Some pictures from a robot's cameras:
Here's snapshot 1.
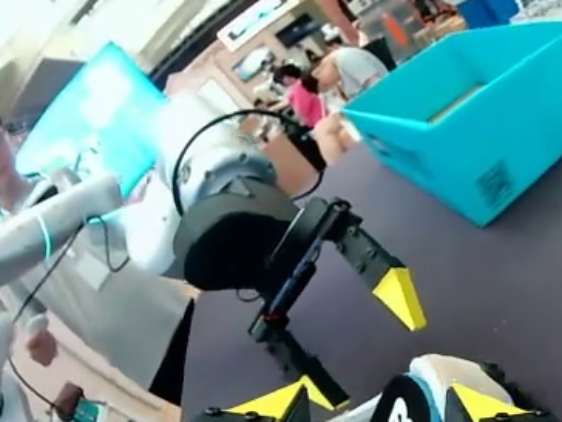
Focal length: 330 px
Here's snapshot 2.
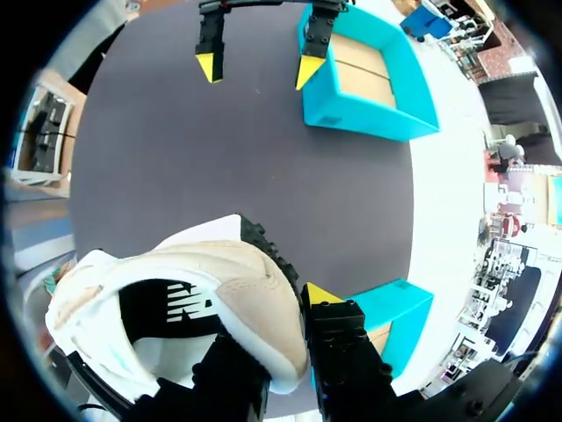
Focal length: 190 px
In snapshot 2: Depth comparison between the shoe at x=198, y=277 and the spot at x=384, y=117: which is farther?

My answer is the spot at x=384, y=117.

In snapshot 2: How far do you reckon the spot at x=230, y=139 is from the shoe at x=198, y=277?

I get 32.0cm.

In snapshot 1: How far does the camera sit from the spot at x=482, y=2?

Estimated at 228.6cm.

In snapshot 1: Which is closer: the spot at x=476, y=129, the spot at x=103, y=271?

That's the spot at x=476, y=129.

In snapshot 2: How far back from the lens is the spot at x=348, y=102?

Looks like 24.4cm.

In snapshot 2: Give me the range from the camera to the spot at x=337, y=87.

Somewhere near 22.1cm.

